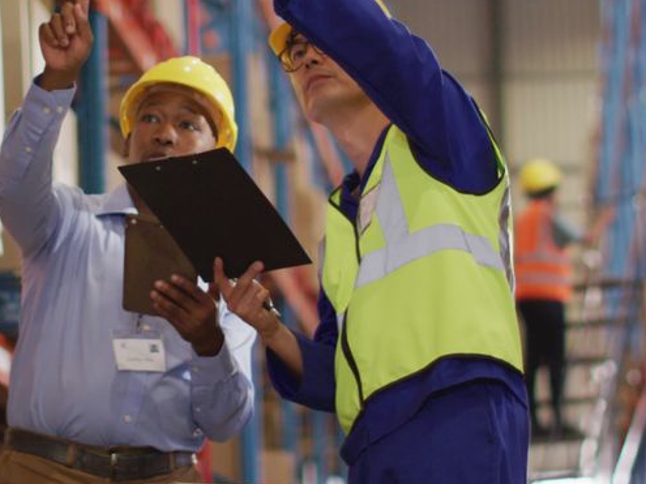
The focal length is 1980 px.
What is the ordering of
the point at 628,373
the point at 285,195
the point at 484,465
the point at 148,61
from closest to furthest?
the point at 484,465
the point at 148,61
the point at 285,195
the point at 628,373

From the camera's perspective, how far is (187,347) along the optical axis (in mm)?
5191

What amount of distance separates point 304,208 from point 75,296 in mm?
10268

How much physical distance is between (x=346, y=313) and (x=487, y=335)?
329mm

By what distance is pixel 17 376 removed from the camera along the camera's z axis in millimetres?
5194

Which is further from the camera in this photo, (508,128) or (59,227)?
(508,128)

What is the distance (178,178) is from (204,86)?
1549mm

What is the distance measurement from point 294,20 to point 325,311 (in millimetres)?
901

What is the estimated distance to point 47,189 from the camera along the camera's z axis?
5074 mm

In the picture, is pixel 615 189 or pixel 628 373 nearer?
pixel 628 373

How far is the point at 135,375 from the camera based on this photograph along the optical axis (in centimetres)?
512

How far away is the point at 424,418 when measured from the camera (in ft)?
12.1

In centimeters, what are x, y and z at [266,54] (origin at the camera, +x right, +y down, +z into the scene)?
(-50, -166, 1749)

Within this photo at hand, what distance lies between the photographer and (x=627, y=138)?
23.7m

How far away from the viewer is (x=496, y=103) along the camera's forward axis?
2887 cm

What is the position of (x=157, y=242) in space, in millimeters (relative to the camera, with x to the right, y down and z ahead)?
(-398, 0, 4750)

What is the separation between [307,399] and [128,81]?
6527mm

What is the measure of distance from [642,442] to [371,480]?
1755 cm

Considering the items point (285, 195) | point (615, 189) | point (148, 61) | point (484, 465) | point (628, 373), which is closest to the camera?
point (484, 465)

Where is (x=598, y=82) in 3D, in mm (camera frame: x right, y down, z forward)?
(4043, -2340, 29253)

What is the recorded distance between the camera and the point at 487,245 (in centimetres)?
380

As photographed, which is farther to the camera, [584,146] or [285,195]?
[584,146]

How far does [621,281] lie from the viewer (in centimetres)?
2032
